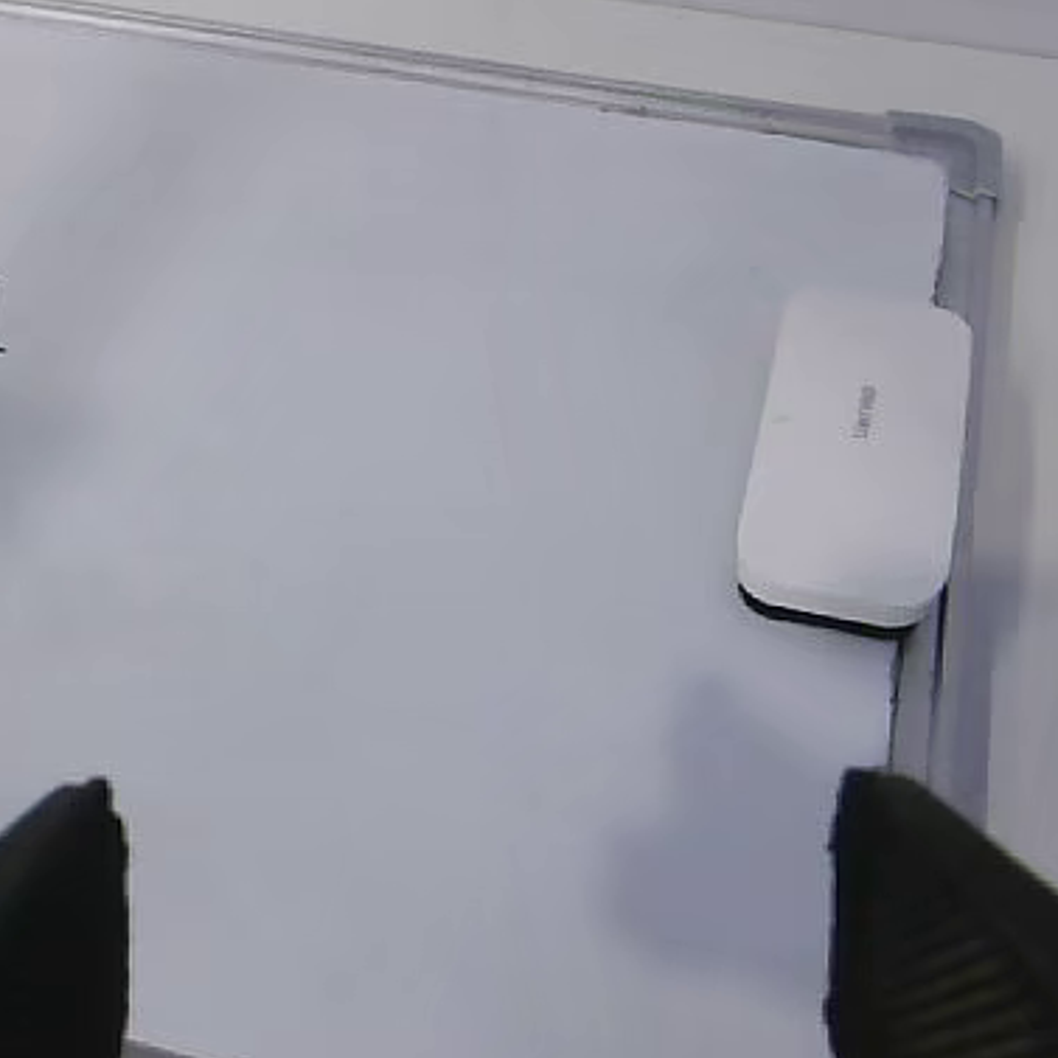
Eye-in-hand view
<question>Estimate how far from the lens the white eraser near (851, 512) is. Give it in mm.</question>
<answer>Approx. 413mm</answer>
